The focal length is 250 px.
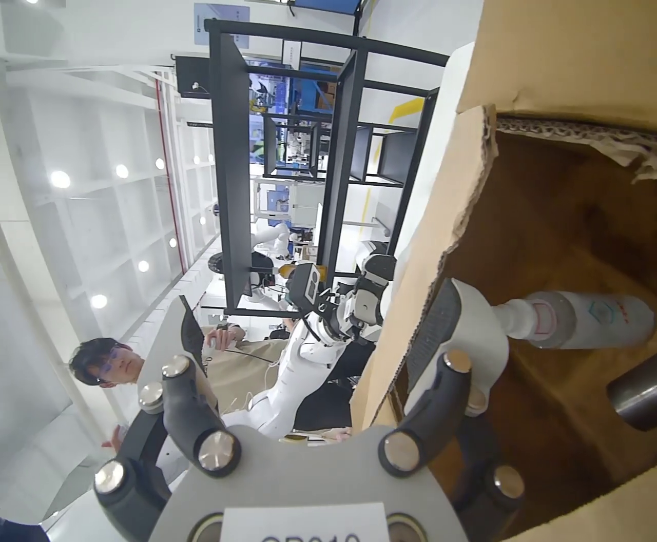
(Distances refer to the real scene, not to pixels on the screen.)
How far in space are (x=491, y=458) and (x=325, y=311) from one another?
13.53 inches

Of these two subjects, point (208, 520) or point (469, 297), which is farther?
point (469, 297)

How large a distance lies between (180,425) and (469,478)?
83 mm

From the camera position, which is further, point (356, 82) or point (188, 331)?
point (356, 82)

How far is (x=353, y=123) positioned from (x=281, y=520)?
0.73m

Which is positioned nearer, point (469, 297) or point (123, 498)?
point (123, 498)

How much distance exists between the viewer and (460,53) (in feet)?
1.27

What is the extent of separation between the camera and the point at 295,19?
9.428ft

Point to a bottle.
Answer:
(585, 317)

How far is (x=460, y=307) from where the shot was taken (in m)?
0.08

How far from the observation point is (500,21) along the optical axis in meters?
0.11

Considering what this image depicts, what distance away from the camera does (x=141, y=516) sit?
0.06 metres

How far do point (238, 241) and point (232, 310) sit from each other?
0.773 feet

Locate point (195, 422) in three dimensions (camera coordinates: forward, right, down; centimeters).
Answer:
(6.7, -3.4, 4.0)

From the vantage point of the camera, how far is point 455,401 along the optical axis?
6.5cm

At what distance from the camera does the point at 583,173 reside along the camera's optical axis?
0.597ft

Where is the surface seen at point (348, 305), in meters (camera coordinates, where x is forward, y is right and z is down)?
(0.386, 0.041, 0.051)

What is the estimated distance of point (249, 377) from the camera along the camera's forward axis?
909 millimetres
